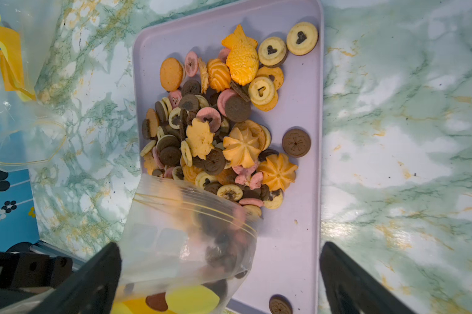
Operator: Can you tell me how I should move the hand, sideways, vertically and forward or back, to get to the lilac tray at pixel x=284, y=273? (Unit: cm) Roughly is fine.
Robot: 9 cm to the right, 17 cm down, 10 cm forward
